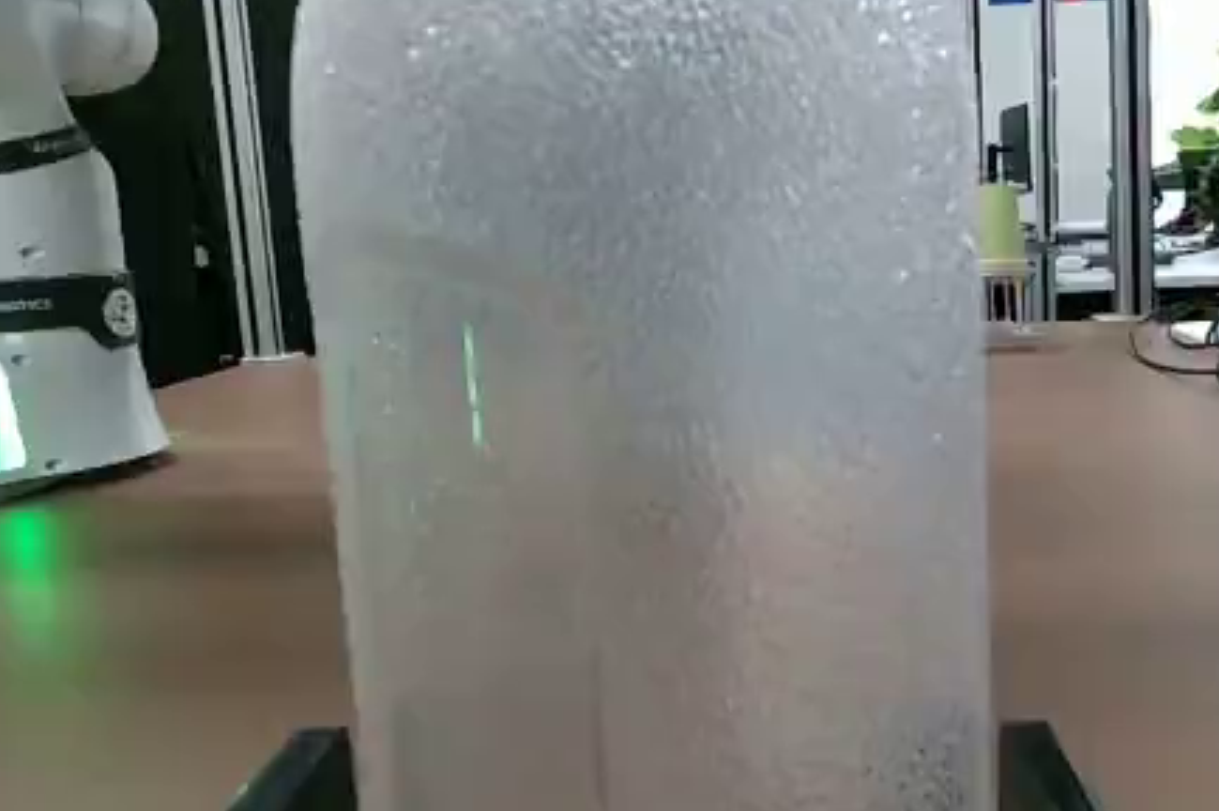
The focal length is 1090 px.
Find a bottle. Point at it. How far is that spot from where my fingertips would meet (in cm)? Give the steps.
Where the fingertips would meet: pixel (687, 730), depth ≈ 15.6 cm
Bottle: pixel (657, 375), depth ≈ 11.8 cm
Ahead = object depth - fingertip depth = 11.8 - 15.6 = -3.8 cm
Right of the fingertips ≈ -0.1 cm
Down from the fingertips ≈ -5.2 cm
Straight-line distance = √(ahead² + right² + down²) = √((-3.8)² + (-0.1)² + (-5.2)²) = 6.4 cm
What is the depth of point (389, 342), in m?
0.122
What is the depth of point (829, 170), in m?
0.121
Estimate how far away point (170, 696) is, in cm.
42.1
